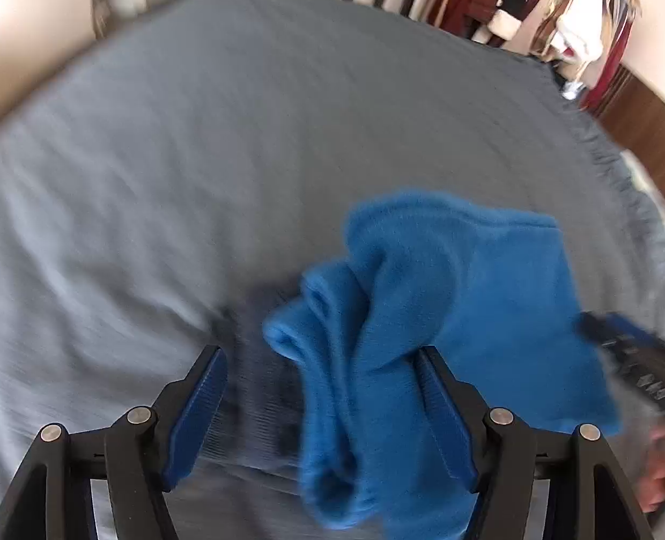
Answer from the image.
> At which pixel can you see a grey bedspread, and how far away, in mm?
(x=161, y=169), 295 millimeters
